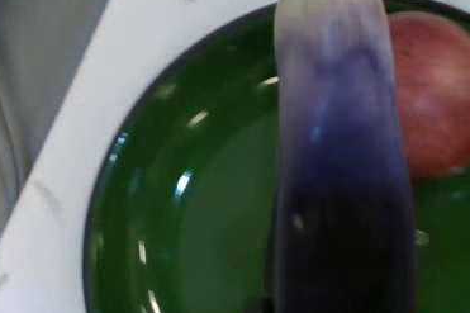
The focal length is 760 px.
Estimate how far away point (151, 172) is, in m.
0.377
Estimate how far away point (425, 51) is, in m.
0.296
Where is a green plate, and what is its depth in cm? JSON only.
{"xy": [175, 233], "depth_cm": 37.5}
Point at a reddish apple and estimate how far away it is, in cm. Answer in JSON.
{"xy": [446, 94], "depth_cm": 29.1}
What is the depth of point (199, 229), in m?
0.373
